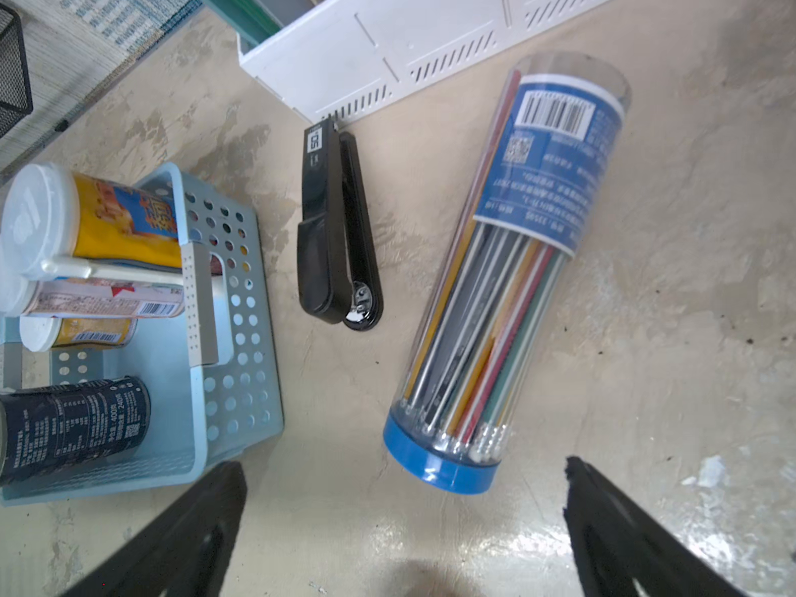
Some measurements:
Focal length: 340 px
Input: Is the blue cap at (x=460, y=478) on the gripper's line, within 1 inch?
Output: no
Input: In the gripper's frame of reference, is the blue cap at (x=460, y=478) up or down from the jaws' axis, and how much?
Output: 2.5 inches down
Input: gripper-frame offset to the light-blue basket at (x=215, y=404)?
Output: 5.0 inches left, then 3.0 inches down, then 4.2 inches forward
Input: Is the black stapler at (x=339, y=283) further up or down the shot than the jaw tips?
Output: up
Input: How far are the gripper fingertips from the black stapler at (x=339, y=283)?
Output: 5.7 inches
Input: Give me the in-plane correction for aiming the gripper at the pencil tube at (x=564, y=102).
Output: 2.9 inches right, then 3.6 inches up
